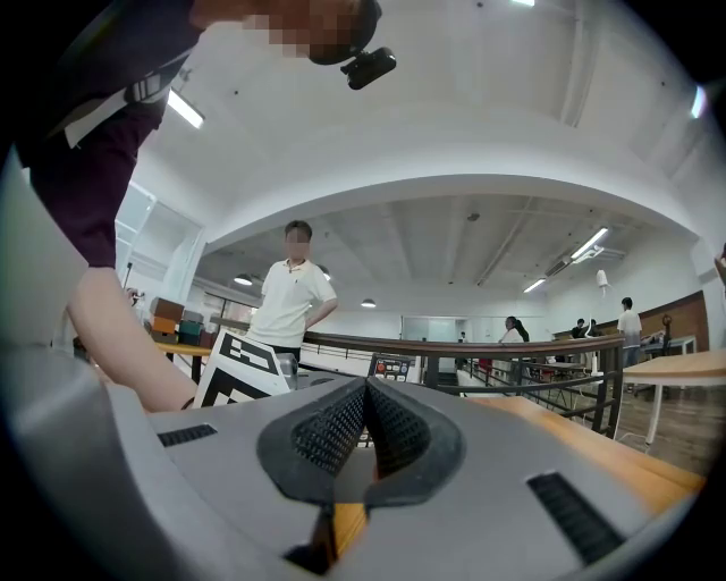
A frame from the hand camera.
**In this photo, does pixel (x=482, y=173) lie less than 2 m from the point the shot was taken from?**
Yep.

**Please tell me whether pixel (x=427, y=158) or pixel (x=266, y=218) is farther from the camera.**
pixel (x=266, y=218)

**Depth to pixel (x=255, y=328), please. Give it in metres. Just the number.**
1.20

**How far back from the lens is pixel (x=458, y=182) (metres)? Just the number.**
1.21

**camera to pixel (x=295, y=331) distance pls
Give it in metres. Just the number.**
1.23

